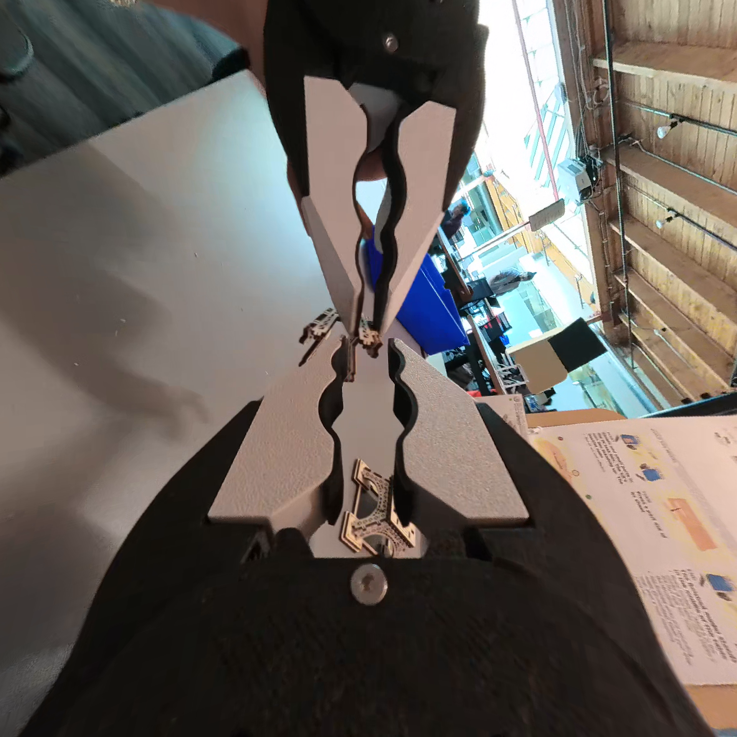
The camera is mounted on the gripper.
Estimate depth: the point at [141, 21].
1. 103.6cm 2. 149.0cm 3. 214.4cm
2. 149.0cm
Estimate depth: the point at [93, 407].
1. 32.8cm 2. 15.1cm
2. 15.1cm
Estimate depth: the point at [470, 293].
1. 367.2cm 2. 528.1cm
1. 367.2cm
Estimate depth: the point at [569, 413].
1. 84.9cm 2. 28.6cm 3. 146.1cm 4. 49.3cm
4. 49.3cm
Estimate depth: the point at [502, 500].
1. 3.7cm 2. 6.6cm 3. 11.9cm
2. 6.6cm
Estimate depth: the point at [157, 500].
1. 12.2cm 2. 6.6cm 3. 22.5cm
2. 6.6cm
